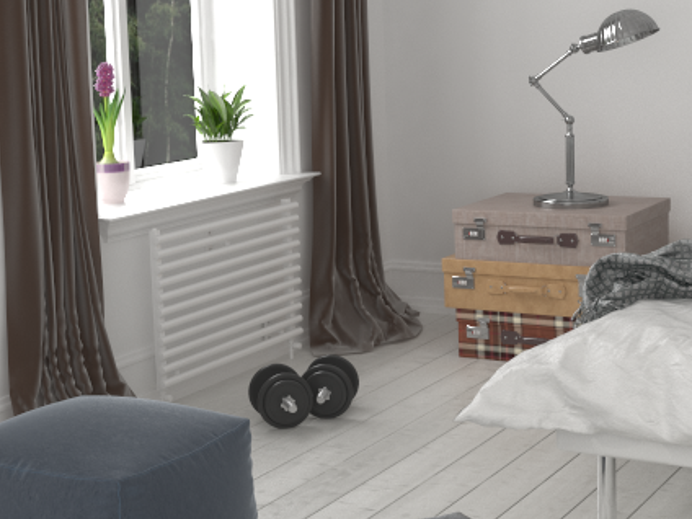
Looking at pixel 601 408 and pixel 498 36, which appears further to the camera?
pixel 498 36

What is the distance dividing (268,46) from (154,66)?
0.45 meters

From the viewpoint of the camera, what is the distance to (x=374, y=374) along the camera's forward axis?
5.20m

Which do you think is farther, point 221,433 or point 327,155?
point 327,155

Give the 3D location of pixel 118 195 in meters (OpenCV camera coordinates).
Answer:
(-0.76, -0.22, 4.79)

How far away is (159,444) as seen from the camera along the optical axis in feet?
10.1

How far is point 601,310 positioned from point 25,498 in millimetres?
1563

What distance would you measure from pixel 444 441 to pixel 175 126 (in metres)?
1.78

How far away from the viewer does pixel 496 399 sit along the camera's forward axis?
3497mm

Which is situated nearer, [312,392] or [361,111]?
[312,392]

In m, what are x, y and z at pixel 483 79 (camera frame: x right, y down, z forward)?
(0.56, -0.74, 5.96)

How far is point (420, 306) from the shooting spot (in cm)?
625

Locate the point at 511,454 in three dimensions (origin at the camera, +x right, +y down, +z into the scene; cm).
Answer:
(47, 56, 424)

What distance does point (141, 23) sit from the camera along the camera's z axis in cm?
524

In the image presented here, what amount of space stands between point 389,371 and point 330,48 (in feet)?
4.12

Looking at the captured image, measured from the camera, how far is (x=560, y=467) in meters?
4.11

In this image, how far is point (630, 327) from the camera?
352 cm

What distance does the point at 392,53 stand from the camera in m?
6.14

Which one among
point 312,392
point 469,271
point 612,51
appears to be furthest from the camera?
point 612,51

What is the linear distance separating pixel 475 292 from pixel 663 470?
55.7 inches

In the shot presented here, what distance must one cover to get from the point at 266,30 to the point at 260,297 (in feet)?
3.33

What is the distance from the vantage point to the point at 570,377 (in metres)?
3.45

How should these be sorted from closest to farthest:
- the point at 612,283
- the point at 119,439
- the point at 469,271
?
the point at 119,439 < the point at 612,283 < the point at 469,271
